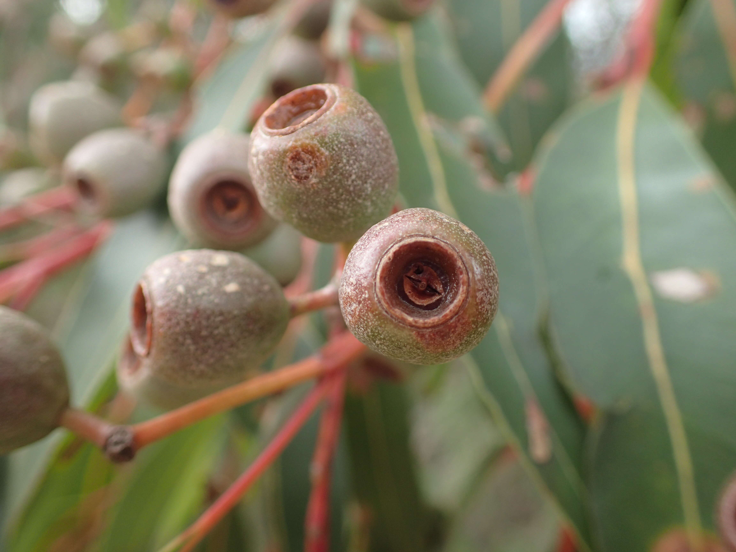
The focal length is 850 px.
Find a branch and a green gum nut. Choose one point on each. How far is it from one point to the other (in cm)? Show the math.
Branch: at (250, 389), depth ≈ 9.5 cm
Green gum nut: at (200, 326), depth ≈ 8.5 cm
Offset in the image plane ≈ 0.8 cm
Depth offset = 9.5 - 8.5 = 1.0 cm
Straight-line distance = sqrt(offset in the image plane^2 + depth offset^2) = sqrt(0.8^2 + 1.0^2) = 1.3 cm
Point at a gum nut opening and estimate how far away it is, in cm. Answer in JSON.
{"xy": [422, 282], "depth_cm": 7.4}
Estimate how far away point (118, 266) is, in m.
0.141
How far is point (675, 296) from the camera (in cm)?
11.8
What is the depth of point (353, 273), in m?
0.071
